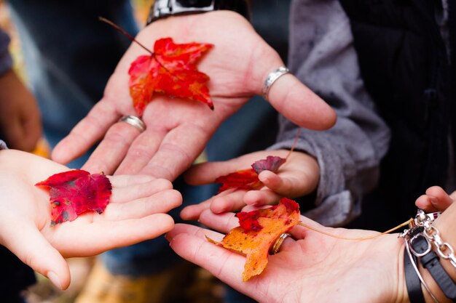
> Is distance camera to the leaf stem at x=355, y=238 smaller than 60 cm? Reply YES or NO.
YES
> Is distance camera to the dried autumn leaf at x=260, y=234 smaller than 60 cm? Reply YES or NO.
YES
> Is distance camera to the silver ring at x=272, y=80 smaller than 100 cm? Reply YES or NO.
YES
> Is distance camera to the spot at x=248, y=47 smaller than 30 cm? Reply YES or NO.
NO
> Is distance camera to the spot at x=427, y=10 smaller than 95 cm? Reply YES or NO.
YES
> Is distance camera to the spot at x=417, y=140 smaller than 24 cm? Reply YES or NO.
NO
